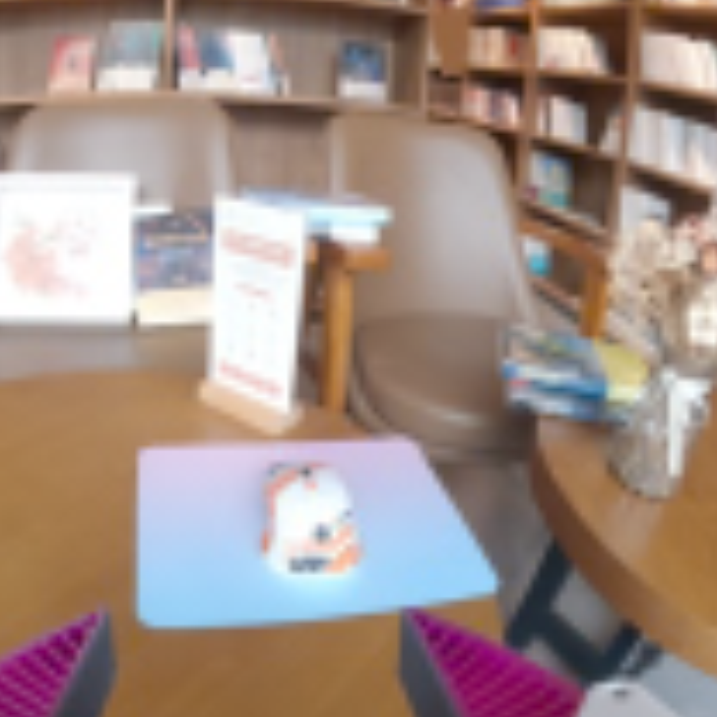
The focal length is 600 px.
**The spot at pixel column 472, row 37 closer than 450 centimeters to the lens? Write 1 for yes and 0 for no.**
1

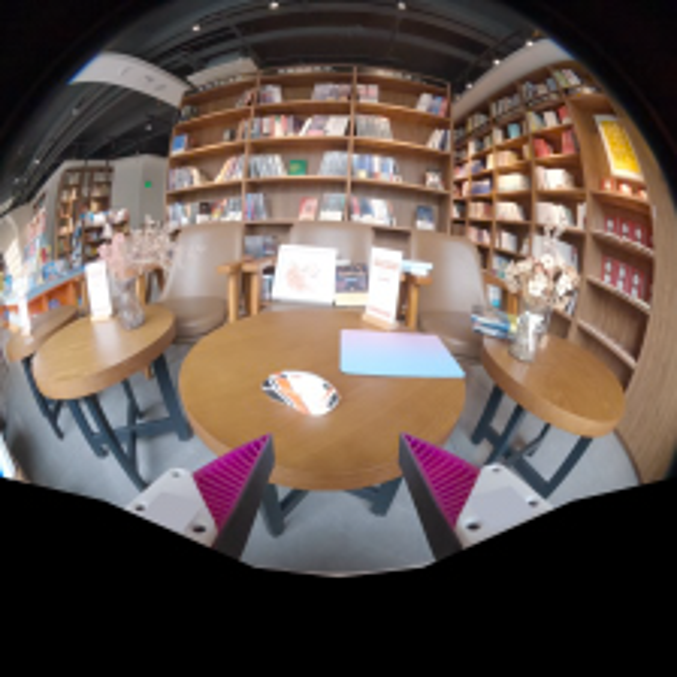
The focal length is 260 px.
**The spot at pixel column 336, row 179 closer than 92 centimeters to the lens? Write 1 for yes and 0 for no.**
0

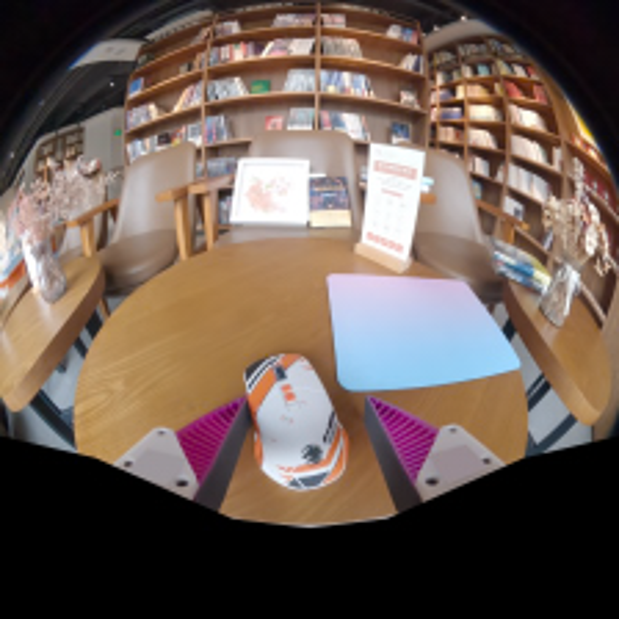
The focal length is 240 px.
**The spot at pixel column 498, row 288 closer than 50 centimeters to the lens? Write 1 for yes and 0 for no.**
0

